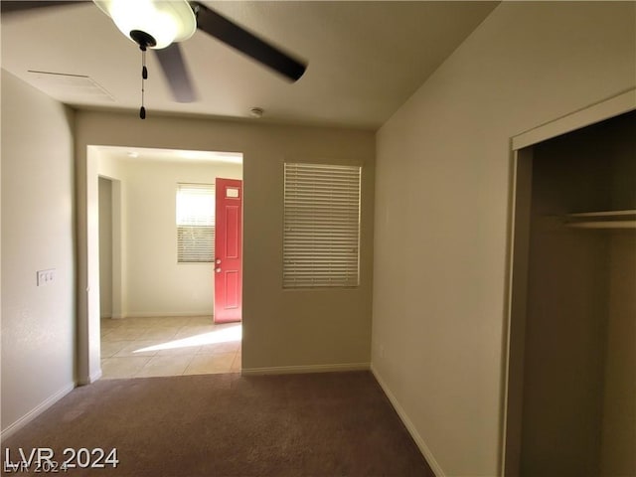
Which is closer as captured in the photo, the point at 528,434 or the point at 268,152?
the point at 528,434

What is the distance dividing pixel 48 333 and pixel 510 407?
3.18 metres

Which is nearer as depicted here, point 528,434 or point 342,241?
point 528,434

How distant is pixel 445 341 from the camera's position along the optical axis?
155 cm

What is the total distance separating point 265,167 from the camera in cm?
261

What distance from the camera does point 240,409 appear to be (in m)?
2.15

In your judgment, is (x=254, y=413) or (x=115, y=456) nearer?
(x=115, y=456)

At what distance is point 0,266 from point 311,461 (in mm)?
2429

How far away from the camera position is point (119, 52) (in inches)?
60.5

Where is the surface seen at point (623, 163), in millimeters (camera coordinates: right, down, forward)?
(1370, -336, 1167)

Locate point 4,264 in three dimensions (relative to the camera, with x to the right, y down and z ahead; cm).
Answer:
(-212, 18, 176)

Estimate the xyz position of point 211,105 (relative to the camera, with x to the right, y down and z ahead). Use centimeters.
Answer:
(-91, -113, 221)

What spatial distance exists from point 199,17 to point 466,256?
1687mm

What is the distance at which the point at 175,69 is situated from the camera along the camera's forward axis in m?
1.51

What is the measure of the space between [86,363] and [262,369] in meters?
1.62

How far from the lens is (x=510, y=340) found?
1.14m

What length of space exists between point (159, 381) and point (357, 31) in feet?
10.6

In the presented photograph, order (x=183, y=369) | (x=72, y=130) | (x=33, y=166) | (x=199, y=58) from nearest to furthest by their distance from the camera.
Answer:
(x=199, y=58)
(x=33, y=166)
(x=72, y=130)
(x=183, y=369)

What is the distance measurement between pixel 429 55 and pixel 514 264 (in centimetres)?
128

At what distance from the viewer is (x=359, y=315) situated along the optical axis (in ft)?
9.19

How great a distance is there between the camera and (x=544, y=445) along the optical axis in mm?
1232

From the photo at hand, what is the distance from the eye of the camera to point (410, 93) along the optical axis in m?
1.97

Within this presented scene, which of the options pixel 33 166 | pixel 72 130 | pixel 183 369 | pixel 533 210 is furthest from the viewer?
pixel 183 369
